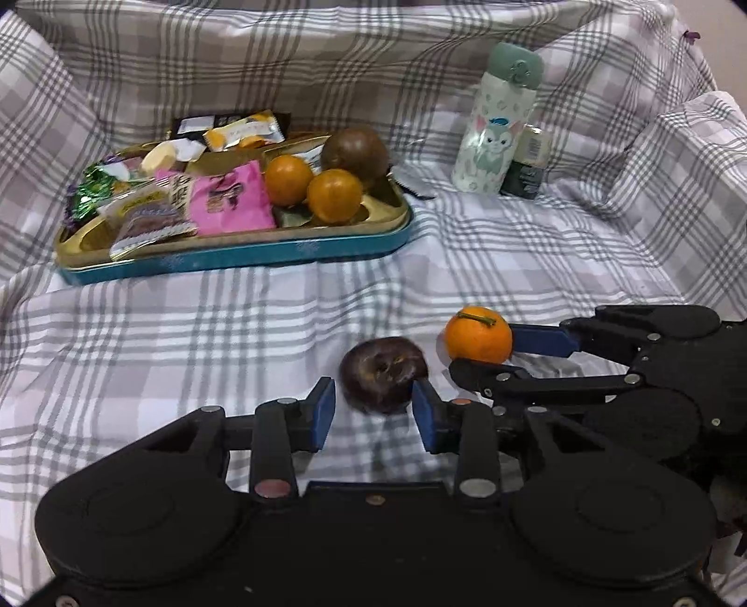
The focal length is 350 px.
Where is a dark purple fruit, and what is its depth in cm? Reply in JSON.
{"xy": [383, 373], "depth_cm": 16.8}
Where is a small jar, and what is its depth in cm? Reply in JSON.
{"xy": [525, 163], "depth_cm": 37.2}
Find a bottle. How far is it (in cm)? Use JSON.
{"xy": [496, 121], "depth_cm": 32.1}
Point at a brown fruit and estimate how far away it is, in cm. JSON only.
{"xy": [355, 154], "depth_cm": 26.4}
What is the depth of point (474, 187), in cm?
38.6
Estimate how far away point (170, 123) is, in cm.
30.7
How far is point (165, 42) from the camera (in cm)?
21.7
